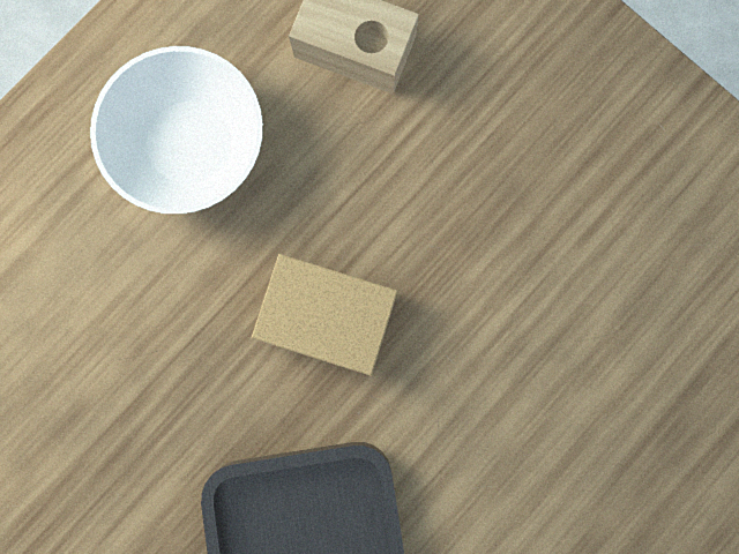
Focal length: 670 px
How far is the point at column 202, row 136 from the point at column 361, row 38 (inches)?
4.8

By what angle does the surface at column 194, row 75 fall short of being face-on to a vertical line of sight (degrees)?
51

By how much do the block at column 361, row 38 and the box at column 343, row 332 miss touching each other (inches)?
5.0

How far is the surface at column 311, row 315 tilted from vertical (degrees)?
90

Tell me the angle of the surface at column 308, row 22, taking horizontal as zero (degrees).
0

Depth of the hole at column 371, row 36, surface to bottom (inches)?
0.5

